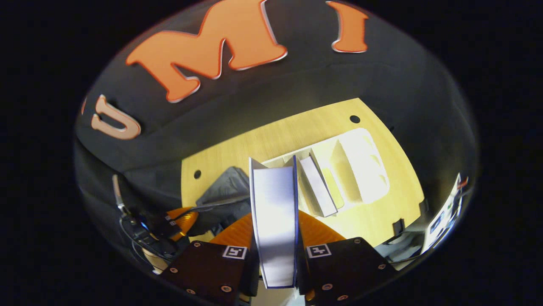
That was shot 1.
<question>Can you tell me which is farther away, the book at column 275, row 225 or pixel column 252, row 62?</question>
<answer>pixel column 252, row 62</answer>
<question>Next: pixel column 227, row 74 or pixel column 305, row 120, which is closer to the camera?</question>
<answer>pixel column 227, row 74</answer>
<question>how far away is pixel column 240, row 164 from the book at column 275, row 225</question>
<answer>58.4 cm</answer>
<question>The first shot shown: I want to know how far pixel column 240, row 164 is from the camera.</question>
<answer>65.7 cm</answer>
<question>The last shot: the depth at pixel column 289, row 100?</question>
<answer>55.9 cm</answer>
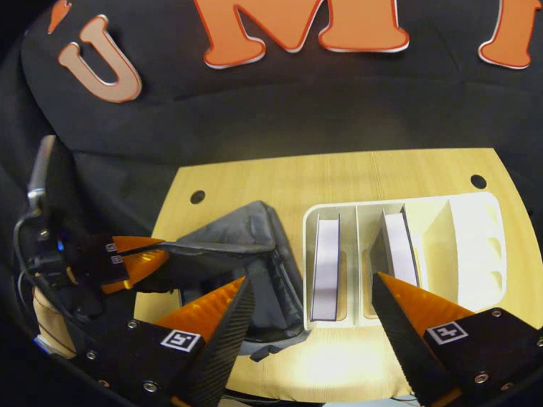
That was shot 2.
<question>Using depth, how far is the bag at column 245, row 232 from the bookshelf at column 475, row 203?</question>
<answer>54.1 cm</answer>
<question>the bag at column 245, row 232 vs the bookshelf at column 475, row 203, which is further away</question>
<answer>the bag</answer>
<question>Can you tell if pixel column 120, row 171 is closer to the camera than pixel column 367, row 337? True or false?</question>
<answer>false</answer>
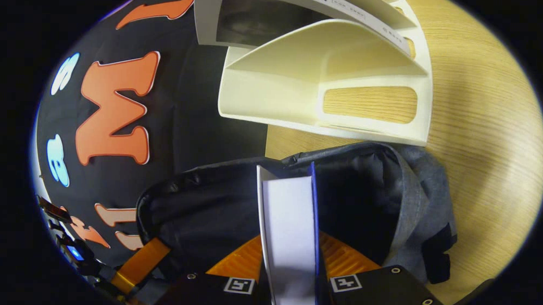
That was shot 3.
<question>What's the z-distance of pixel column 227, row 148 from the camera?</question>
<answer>57.2 cm</answer>
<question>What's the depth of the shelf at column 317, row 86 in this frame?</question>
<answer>30.4 cm</answer>
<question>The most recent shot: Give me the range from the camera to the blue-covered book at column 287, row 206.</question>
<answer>9.7 cm</answer>
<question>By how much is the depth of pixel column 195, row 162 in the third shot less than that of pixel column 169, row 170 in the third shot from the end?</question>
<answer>25.4 cm</answer>
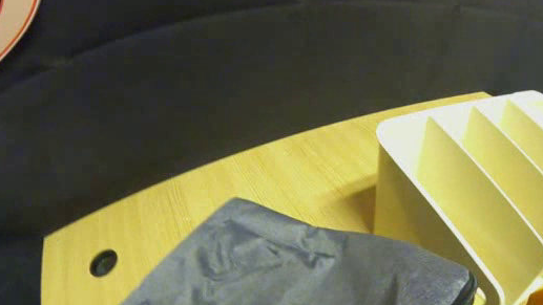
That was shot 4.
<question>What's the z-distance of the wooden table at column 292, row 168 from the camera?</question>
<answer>63.0 cm</answer>
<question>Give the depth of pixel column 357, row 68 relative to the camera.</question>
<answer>65.1 cm</answer>
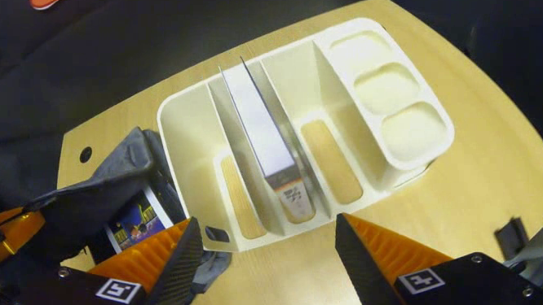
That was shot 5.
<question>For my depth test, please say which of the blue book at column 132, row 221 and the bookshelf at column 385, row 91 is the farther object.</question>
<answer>the blue book</answer>
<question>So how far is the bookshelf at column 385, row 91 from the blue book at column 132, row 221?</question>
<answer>48.4 cm</answer>
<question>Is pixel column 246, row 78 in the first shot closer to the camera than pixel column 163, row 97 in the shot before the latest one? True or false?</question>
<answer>true</answer>
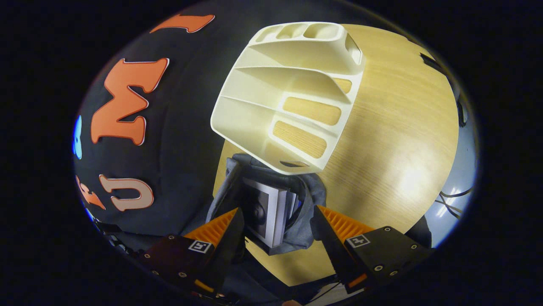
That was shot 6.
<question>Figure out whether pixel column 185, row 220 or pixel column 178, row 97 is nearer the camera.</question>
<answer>pixel column 178, row 97</answer>
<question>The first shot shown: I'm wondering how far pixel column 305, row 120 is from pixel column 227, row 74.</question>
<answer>45.5 cm</answer>
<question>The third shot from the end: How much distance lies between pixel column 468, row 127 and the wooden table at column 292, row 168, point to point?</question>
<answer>32.7 cm</answer>
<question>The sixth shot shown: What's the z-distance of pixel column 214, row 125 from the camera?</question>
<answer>25.1 cm</answer>
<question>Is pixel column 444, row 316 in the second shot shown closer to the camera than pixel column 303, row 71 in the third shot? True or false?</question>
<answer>true</answer>
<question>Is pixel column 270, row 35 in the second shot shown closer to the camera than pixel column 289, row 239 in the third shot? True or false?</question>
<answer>false</answer>
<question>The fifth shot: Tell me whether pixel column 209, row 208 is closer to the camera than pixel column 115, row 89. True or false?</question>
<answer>true</answer>
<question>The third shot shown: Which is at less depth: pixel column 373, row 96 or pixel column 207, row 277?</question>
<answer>pixel column 207, row 277</answer>
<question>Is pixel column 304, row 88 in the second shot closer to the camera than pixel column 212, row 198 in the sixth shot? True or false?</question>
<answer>true</answer>
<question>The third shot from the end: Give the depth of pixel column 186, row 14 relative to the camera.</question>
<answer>45.9 cm</answer>
